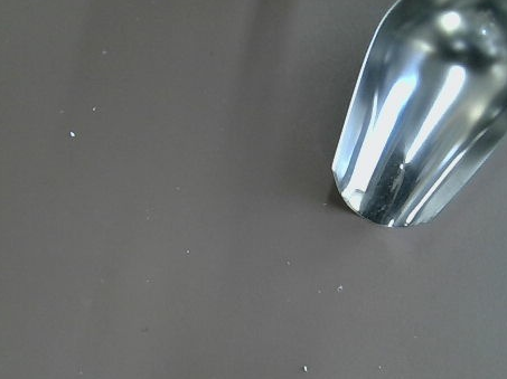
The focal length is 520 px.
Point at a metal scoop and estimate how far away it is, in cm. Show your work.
Position in the image: (453, 67)
Endpoints: (370, 47), (494, 145)
Apparent span = √((494 - 370)² + (145 - 47)²) = 158 px
Physical span ≈ 9.2 cm
Depth = focal length × physical span / apparent span = 520 × 9.2 / 158 = 30.3 cm
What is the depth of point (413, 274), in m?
0.317
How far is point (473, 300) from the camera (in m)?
0.310
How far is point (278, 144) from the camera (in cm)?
34.0
